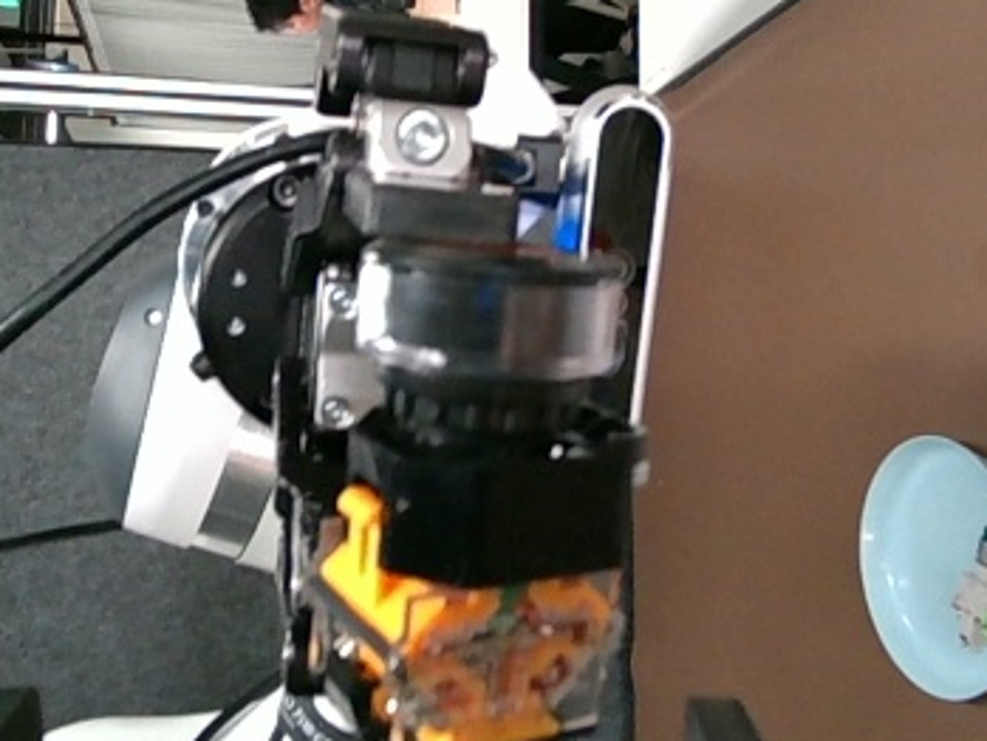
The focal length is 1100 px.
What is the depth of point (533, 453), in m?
0.212
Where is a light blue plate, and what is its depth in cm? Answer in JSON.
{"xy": [937, 490], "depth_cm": 78.2}
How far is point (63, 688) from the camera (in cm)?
129.2
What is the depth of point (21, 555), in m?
1.299
